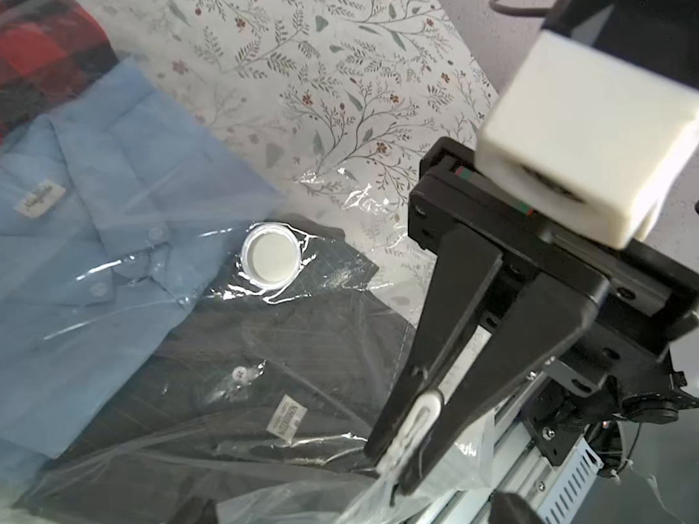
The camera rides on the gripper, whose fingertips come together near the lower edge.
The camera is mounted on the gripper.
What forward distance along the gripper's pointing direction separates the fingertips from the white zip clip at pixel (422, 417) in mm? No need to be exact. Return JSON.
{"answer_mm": 43}

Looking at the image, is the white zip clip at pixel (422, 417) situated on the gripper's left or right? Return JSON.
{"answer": "right"}

